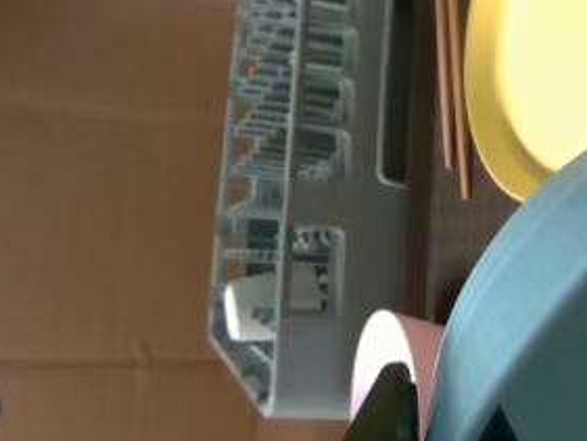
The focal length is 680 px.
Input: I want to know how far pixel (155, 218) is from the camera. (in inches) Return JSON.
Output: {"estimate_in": 44.2}
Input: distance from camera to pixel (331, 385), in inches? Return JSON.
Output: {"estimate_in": 18.9}
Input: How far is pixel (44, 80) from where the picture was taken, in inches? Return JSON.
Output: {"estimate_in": 43.4}
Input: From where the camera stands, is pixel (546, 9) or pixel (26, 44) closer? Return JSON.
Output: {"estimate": "pixel (546, 9)"}
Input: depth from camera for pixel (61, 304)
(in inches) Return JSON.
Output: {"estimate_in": 43.2}
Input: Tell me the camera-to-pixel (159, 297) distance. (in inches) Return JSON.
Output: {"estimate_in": 44.2}
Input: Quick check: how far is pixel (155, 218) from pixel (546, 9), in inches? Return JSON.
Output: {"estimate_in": 34.4}
